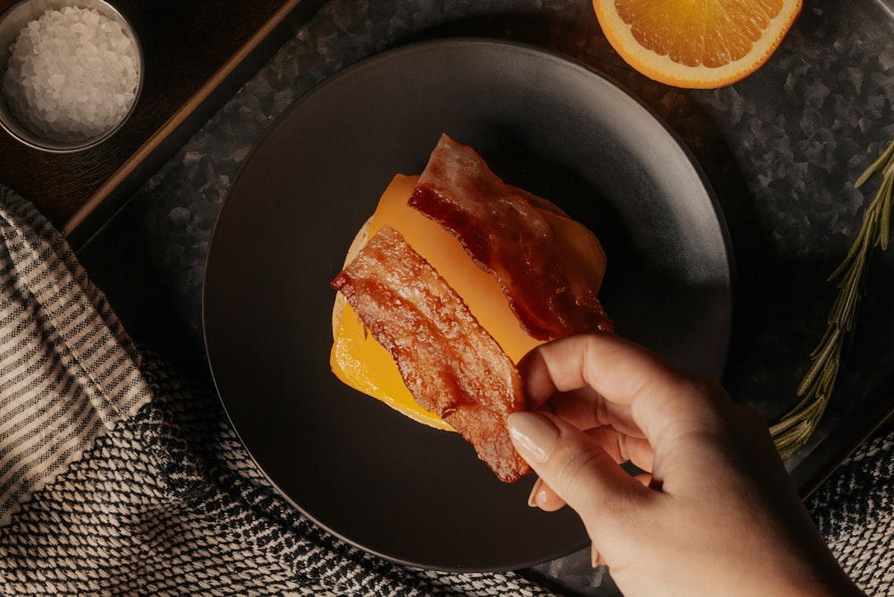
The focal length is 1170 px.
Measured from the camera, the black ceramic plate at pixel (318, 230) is 48.0 cm away.
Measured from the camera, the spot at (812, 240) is 48.2 cm away.
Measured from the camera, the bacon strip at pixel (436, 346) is 44.4 cm away.
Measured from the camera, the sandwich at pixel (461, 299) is 44.1 cm away.
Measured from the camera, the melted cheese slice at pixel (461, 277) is 46.5 cm away.
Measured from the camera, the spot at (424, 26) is 48.8 cm away.
